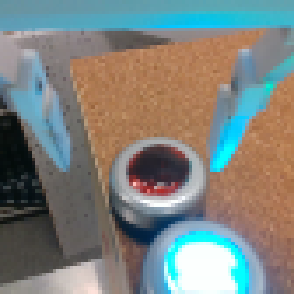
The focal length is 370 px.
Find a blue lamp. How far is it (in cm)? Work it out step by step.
Pixel: (208, 260)
Endpoints: (148, 257), (257, 257)
Apparent size = 257 − 148 = 109 px
Real size ≈ 5.9 cm
Distance = focal length × real size ÷ apparent size = 370 × 5.9 ÷ 109 = 20.0 cm
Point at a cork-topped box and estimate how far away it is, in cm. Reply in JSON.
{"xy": [166, 89], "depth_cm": 36.2}
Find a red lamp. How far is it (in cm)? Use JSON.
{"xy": [155, 173], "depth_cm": 23.4}
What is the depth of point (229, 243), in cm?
19.7
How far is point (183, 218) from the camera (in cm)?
23.0
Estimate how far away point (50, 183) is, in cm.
125.3
